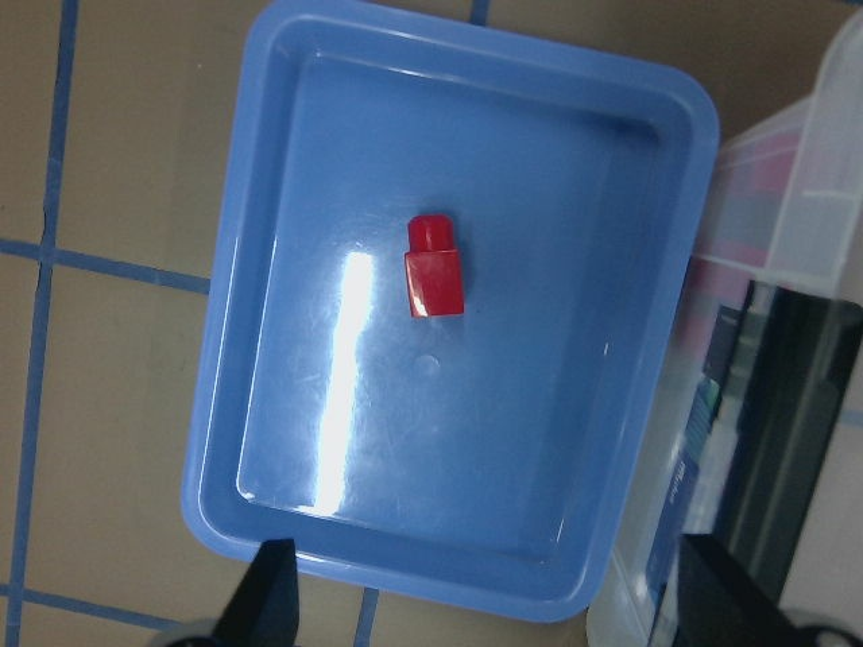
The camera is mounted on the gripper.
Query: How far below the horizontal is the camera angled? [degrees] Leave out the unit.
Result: 80
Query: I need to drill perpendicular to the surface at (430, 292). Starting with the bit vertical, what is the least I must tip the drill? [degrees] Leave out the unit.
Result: 9
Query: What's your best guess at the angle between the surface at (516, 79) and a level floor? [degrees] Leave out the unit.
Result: 69
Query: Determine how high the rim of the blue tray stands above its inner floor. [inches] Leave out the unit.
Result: 1.2
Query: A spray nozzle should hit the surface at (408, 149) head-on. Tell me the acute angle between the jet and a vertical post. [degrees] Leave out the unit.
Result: 1
